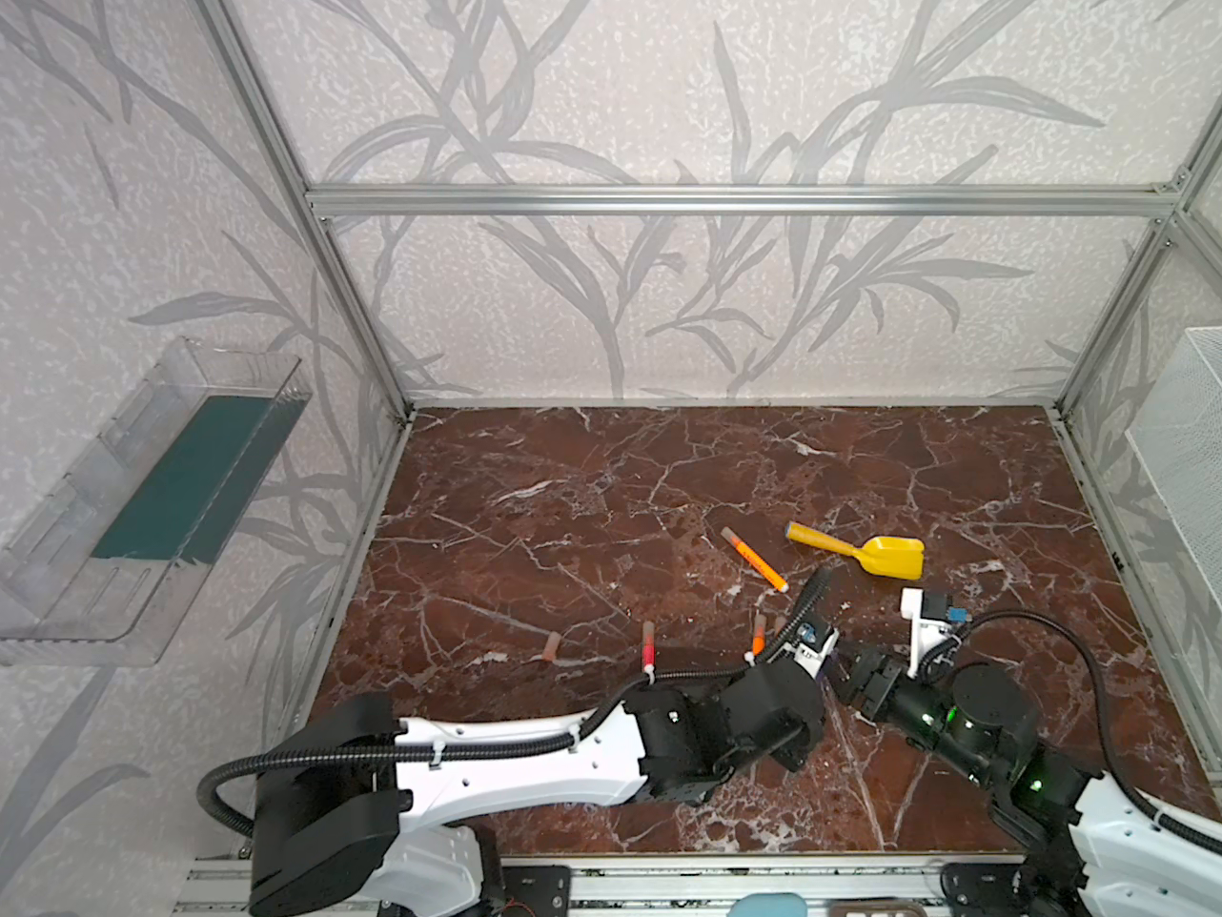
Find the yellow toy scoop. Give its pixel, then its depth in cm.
(888, 556), 103.5 cm
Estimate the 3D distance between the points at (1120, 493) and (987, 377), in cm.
28.7
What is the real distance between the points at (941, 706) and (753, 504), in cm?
48.1
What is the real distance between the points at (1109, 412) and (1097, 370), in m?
0.07
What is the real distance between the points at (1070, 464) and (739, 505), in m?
0.57
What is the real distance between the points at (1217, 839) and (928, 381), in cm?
86.0
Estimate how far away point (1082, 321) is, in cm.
115.8
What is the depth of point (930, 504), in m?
1.10
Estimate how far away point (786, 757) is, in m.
0.68
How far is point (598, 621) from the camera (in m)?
0.97
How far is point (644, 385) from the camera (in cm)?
125.7
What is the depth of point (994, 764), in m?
0.65
